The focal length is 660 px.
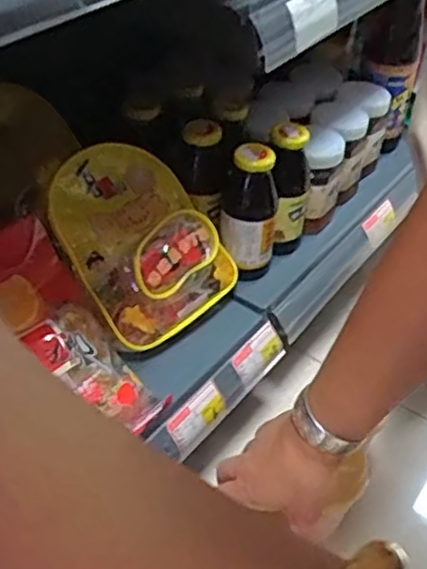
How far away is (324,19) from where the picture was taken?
63.7 centimetres

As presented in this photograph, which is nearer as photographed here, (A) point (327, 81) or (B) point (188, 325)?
(B) point (188, 325)

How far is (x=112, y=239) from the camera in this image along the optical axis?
646 mm

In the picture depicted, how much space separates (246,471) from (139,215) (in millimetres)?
282

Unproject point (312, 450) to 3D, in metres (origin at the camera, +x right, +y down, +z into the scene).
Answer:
(0.071, 0.119, 0.462)

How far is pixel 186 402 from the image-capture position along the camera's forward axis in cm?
63.2

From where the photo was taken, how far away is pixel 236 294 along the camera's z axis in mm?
728

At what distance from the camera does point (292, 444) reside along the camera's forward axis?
476mm

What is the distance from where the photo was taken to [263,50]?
22.65 inches

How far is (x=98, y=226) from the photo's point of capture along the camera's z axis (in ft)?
2.120

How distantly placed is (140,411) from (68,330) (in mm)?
96

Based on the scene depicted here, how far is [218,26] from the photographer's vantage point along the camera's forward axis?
87.6 centimetres

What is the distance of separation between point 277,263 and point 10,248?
31.4cm

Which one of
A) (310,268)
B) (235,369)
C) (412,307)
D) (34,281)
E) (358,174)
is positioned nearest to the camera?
(412,307)

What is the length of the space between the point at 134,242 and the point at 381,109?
1.377ft

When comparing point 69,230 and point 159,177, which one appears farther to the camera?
point 159,177

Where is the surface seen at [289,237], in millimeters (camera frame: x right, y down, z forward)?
(90, -54, 790)

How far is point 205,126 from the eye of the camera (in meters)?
0.730

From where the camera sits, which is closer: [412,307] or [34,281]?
[412,307]

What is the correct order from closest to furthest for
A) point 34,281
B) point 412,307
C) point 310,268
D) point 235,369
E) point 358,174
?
point 412,307, point 34,281, point 235,369, point 310,268, point 358,174

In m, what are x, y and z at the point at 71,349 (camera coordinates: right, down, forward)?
(-0.121, 0.057, 0.578)

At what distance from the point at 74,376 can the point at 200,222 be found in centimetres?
20.6

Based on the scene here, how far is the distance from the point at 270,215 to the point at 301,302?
0.111m
